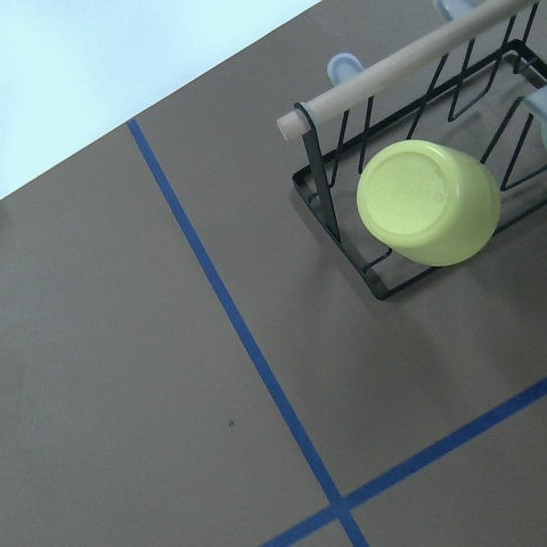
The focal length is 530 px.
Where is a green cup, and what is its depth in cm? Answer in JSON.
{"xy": [429, 199], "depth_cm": 28.3}
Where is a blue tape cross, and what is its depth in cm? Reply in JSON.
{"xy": [337, 507], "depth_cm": 39.1}
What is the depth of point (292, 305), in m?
0.444
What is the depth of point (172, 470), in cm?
42.6
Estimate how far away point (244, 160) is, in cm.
49.6
